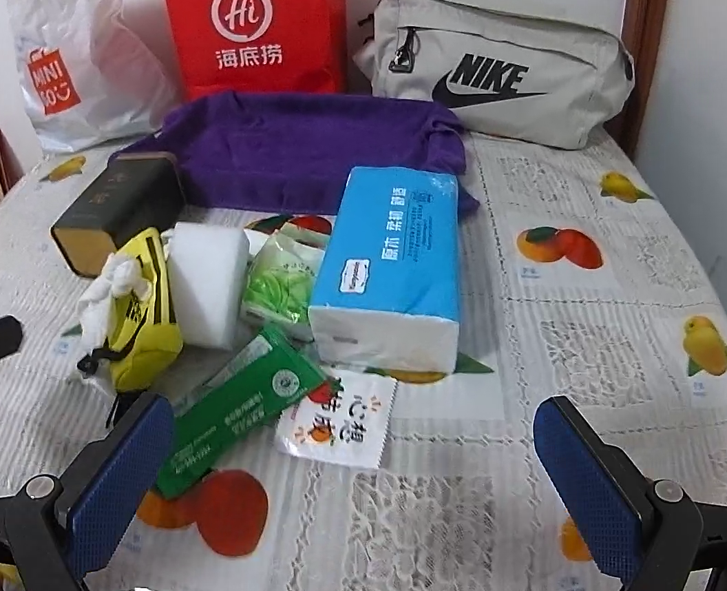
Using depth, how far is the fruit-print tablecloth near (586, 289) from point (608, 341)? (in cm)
5.4 cm.
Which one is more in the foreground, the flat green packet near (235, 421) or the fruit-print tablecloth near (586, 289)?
The flat green packet.
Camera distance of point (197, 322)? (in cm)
25.2 cm.
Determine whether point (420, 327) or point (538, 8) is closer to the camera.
Point (420, 327).
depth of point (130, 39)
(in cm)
44.4 cm.
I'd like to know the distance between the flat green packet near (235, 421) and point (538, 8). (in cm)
56.3 cm.
